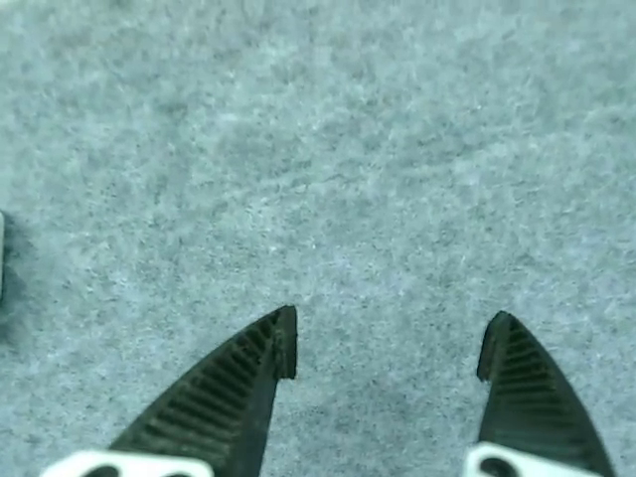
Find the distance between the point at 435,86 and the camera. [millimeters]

About 146 mm from the camera.

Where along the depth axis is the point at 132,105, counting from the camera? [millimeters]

Roughly 151 mm.

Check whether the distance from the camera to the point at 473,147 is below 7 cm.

No.

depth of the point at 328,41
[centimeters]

It's 14.4 cm away.

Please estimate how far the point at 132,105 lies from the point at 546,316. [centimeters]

roughly 16.4 cm

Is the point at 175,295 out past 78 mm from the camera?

Yes.

